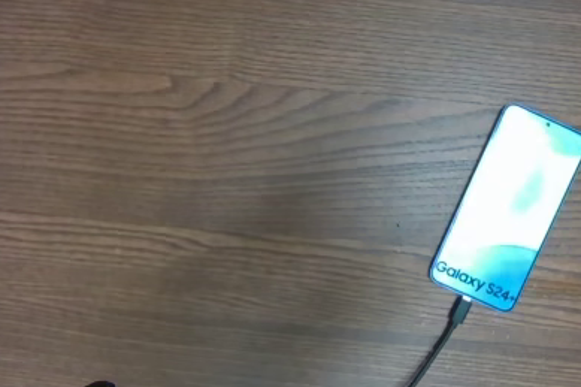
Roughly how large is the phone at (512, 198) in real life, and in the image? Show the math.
Real size ~ 15.7 cm
Edge pixels: (468, 296), (549, 118)
Size in pixels = sqrt((549 - 468)**2 + (296 - 118)**2) = 196 px
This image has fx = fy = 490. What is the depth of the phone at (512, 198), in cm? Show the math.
Depth = focal length * real size / size in pixels = 490 * 15.7 / 196 = 39.2 cm
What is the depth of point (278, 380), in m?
0.407
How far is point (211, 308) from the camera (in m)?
0.404
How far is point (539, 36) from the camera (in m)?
0.393
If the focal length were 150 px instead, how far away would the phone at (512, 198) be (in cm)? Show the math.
Depth = focal length * real size / size in pixels = 150 * 15.7 / 196 = 12.0 cm
